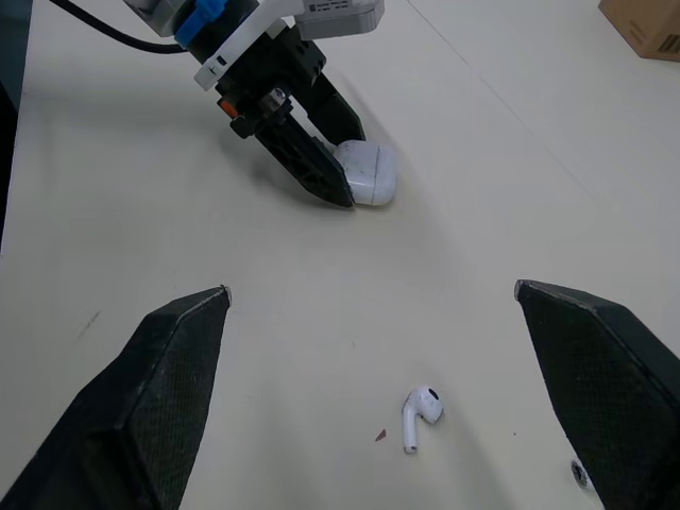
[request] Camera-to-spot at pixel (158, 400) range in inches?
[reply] approx. 2.5 inches
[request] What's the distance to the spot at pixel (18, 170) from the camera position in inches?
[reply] approx. 10.2 inches
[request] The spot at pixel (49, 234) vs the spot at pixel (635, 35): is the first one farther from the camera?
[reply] no
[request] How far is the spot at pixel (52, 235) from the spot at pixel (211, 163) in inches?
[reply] approx. 4.1 inches
